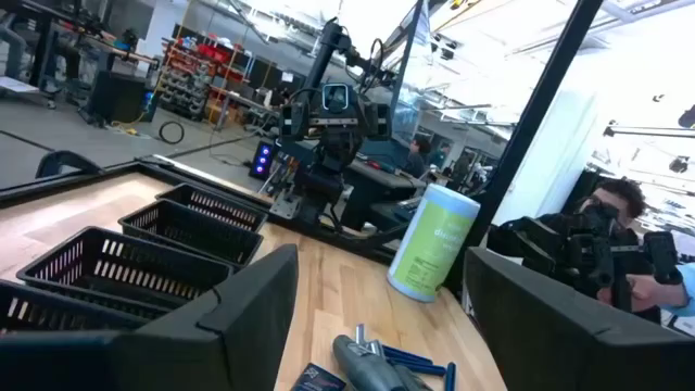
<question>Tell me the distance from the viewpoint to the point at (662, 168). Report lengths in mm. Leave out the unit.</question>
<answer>3553</answer>
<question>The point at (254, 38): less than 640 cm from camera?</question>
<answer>yes</answer>
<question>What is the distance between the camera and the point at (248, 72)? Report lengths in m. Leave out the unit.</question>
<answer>4.558</answer>
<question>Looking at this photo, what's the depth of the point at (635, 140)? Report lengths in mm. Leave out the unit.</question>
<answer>3709</answer>
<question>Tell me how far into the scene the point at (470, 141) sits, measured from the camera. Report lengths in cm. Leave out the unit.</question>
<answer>470.0</answer>
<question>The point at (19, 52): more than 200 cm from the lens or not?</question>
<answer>yes</answer>
